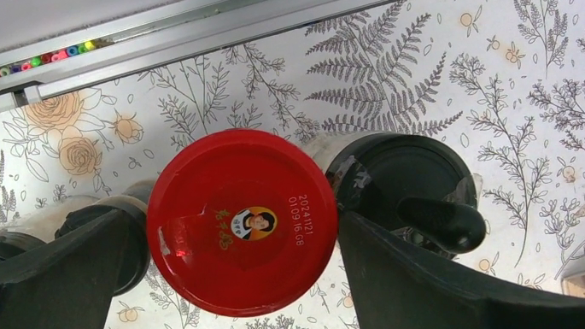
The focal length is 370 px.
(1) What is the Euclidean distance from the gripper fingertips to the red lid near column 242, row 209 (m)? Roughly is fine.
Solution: 0.03m
